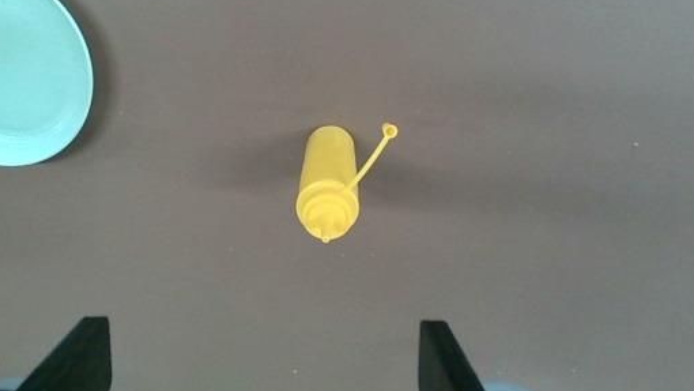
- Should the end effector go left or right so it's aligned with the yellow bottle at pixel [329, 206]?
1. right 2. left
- 1
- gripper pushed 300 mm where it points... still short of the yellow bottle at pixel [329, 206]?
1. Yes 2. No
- 2
